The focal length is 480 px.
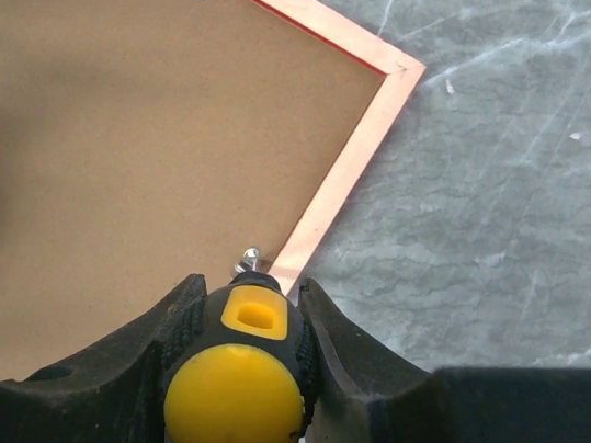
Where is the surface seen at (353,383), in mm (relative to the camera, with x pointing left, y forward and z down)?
(-8, 69, 24)

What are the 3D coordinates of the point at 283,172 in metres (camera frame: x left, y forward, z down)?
(0.007, 0.270, -0.027)

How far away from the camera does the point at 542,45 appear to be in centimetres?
28.2

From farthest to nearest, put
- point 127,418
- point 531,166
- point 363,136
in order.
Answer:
point 531,166, point 363,136, point 127,418

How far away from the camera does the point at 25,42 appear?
0.888 ft

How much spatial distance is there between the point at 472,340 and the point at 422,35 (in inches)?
7.07

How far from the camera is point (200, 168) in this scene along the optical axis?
27.0 cm

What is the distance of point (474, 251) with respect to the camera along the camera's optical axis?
281 mm

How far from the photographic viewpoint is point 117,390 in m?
0.064

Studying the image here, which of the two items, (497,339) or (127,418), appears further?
(497,339)

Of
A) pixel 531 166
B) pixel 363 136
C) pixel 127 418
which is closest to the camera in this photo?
pixel 127 418

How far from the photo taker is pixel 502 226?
0.922 feet

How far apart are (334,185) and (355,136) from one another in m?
0.029

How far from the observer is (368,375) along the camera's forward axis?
0.243ft

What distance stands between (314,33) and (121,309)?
191 mm

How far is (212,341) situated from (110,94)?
0.728 ft

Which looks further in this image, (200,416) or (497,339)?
(497,339)

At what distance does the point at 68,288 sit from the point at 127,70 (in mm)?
131

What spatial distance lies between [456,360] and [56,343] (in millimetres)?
233

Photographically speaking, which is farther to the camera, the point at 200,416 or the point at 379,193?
the point at 379,193

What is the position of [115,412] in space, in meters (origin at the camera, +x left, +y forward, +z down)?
(0.024, 0.063, 0.026)

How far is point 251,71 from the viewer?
27.0 centimetres

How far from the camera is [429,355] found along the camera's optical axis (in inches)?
11.03
